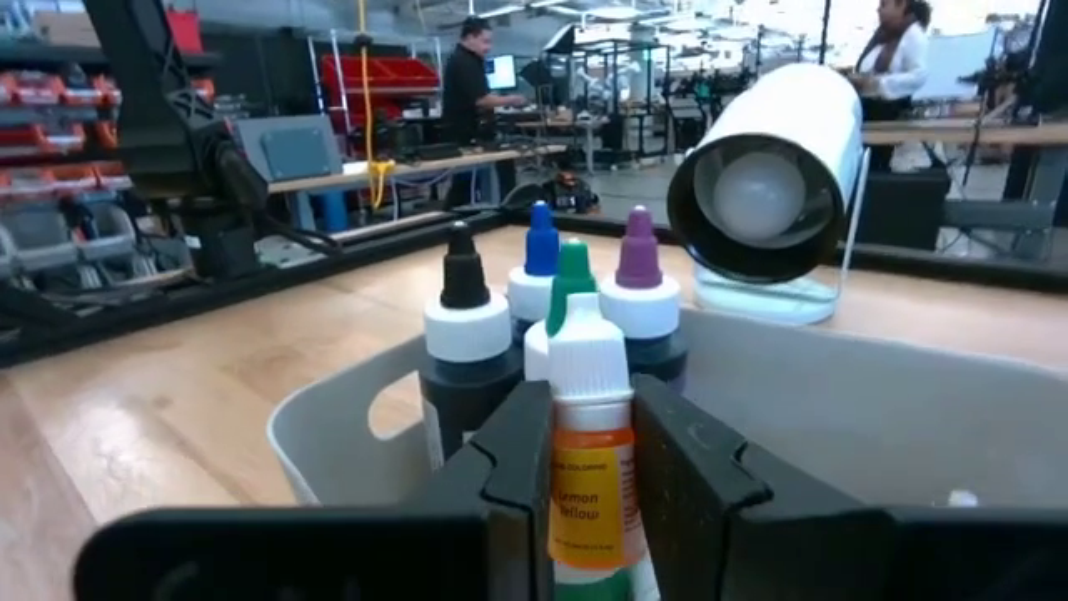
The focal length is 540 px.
Do you think the white cap at [588, 349] is narrow enough for the gripper fingers if they open to 34 mm?
Yes.
Destination is the white cap at [588, 349]. Moving the small food coloring bottle at [531, 276] there: closer to the camera or farther from the camera?
closer
